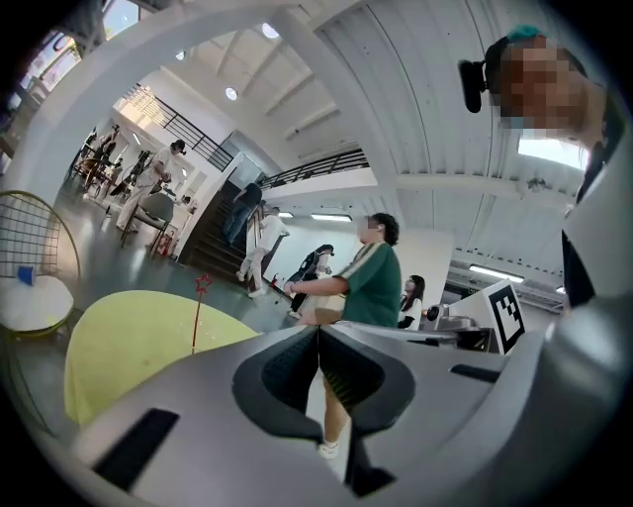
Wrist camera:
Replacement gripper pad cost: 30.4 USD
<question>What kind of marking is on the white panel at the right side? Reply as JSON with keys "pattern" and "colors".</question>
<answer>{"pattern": "blocky square fiducial-style marker", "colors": ["black", "white"]}</answer>
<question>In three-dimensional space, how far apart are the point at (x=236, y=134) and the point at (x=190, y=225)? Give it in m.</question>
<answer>6.05 m</answer>
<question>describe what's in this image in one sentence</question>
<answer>A fisheye view from a gripper with black fingers shows a bright, high-ceilinged indoor space with several people, a table with a yellow-green cover, a wire-backed chair and stairs in the background.</answer>
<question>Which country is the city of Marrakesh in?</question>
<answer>Marrakesh is in Morocco.</answer>
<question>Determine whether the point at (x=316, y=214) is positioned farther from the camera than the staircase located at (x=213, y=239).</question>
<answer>yes</answer>
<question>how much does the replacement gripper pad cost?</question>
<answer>30.4 USD</answer>
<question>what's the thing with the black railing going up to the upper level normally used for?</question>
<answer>It's a staircase, used for walking between floors.</answer>
